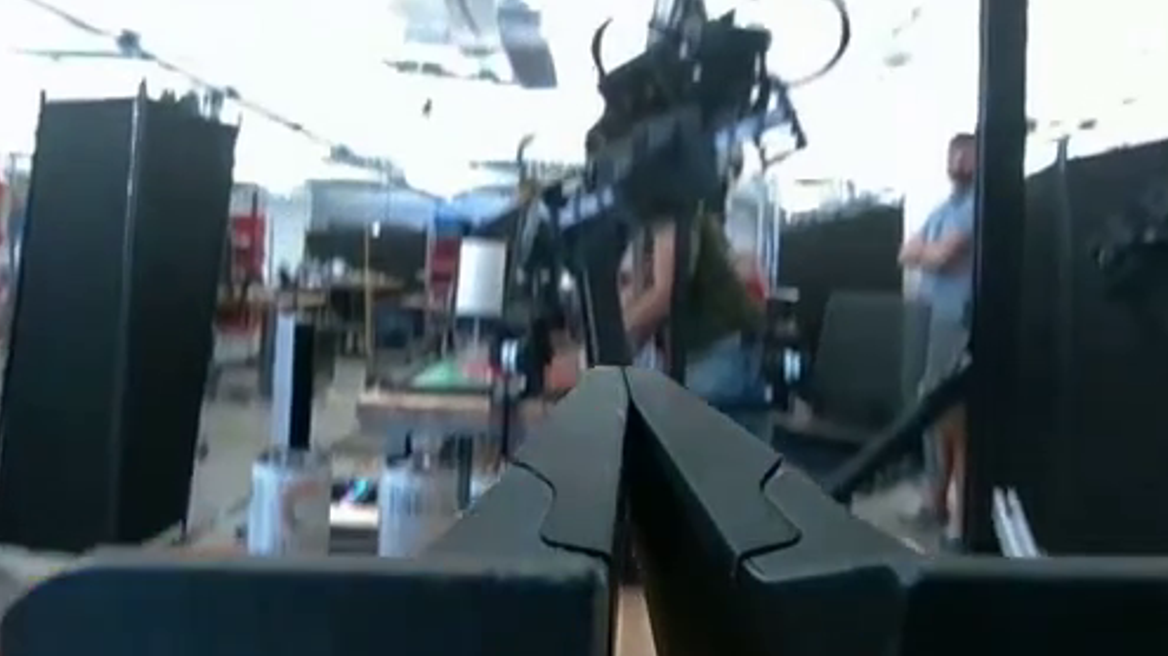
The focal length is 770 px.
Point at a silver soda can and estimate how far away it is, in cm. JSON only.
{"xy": [291, 473], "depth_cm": 54.3}
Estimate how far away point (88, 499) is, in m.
2.841
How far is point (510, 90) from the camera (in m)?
5.188
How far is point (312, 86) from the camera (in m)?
5.313
